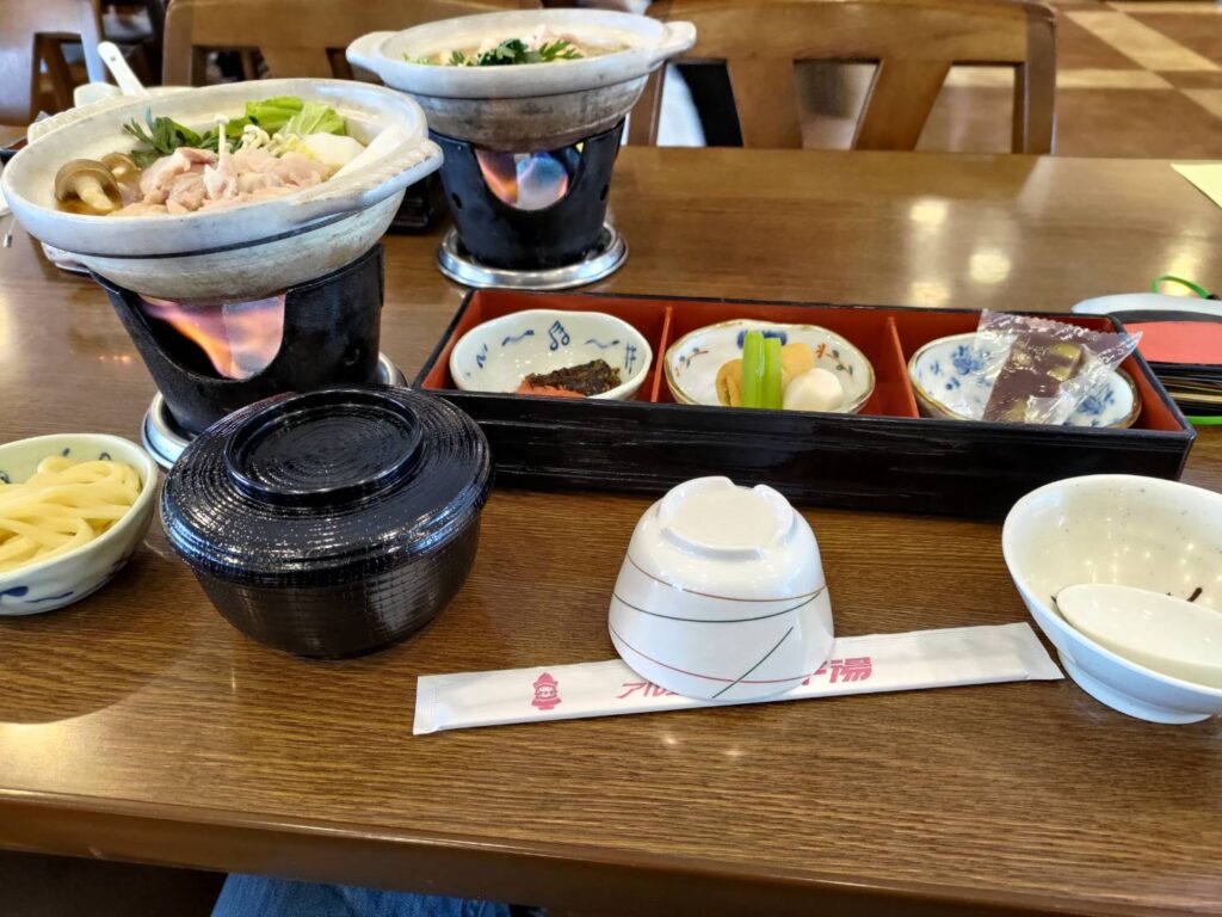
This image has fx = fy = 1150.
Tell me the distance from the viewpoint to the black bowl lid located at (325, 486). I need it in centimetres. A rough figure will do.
Roughly 38 cm.
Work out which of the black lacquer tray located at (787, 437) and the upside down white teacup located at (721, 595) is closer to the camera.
The upside down white teacup.
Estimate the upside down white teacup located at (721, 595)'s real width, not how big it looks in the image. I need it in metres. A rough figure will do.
Roughly 0.08 m.
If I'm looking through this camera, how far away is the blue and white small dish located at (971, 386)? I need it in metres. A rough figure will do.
Roughly 0.51 m.
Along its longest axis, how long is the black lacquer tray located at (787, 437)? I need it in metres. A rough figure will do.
Roughly 0.31 m.
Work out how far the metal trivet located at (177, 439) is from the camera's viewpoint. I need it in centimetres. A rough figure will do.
Roughly 49 cm.
